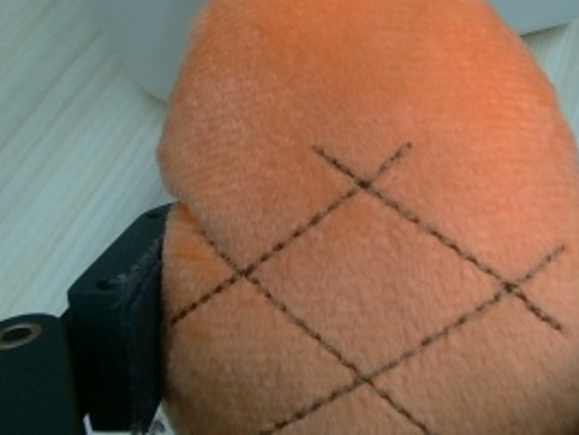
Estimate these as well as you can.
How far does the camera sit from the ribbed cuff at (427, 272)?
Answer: Not in this picture
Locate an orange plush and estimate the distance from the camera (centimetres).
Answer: (370, 245), 6.2 cm
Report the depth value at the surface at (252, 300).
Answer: About 6.6 cm
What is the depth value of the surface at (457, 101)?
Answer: About 6.3 cm
